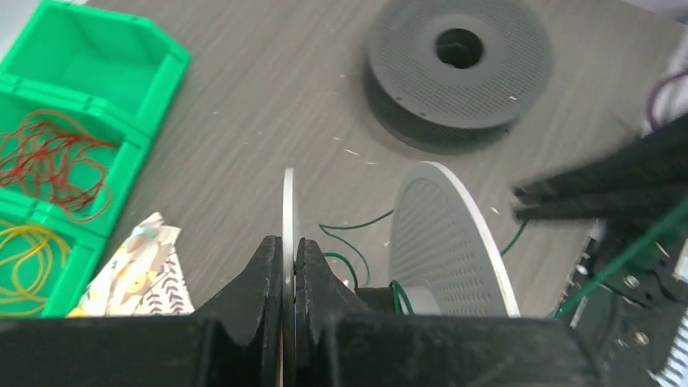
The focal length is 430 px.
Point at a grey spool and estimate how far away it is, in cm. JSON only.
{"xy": [460, 53], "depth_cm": 49.3}
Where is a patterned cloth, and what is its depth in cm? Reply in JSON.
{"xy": [136, 288], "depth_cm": 45.7}
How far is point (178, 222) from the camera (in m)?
0.490
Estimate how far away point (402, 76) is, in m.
0.463
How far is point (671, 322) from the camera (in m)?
0.424
